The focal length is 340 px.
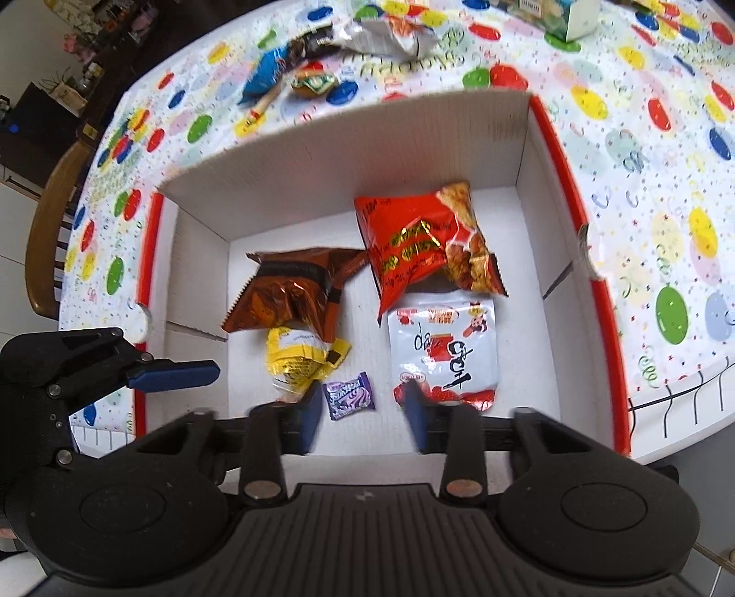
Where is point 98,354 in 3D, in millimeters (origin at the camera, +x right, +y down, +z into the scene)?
(-150, 27, 151)

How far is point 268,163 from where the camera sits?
0.22 meters

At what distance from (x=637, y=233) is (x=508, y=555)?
0.30 metres

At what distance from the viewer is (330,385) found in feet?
0.84

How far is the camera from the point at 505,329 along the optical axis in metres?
0.24

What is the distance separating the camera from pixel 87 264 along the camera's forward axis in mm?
401

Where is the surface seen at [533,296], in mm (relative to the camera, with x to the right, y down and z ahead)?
(128, -8, 238)

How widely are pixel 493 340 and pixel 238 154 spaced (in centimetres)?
21.1

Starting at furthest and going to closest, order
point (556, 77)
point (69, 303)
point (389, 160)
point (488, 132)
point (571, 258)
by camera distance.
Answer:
point (69, 303)
point (556, 77)
point (389, 160)
point (488, 132)
point (571, 258)

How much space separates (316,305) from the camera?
0.761 ft

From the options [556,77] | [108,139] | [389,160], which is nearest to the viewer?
[389,160]

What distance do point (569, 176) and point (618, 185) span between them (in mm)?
156

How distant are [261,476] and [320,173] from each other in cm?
22.3

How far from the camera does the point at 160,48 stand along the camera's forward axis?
200.9 cm

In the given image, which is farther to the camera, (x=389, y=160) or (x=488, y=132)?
(x=389, y=160)

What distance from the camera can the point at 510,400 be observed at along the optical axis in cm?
22.7

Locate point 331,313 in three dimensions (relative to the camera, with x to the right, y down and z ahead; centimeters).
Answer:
(-2.2, 0.5, 24.3)

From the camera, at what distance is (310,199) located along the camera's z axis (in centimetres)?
27.0

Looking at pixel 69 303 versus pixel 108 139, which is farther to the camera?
pixel 108 139

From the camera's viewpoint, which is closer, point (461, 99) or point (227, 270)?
point (461, 99)

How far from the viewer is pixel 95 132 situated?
1.59m

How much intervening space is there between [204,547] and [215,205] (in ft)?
0.89

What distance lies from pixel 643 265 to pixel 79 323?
67.7 cm
